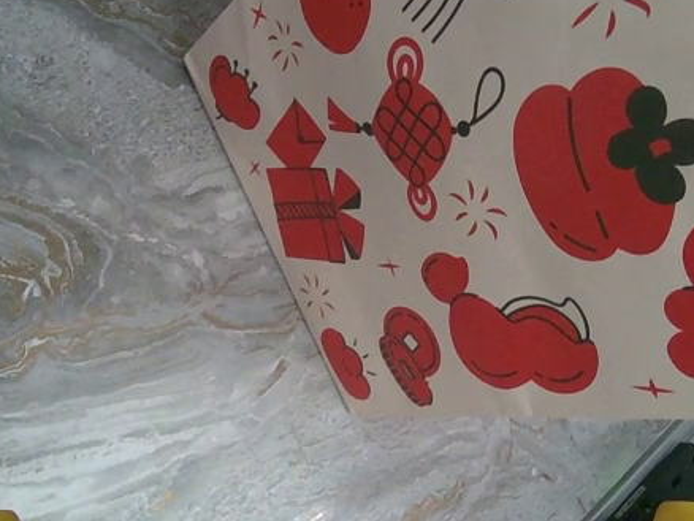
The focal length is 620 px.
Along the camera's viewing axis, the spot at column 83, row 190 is 28 centimetres out.
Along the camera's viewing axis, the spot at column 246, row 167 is 32 centimetres out.
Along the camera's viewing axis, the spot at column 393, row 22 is 23 centimetres out.
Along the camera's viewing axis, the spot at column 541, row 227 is 21 centimetres out.
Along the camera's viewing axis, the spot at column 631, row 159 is 19 centimetres out.
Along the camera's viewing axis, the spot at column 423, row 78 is 22 centimetres out.
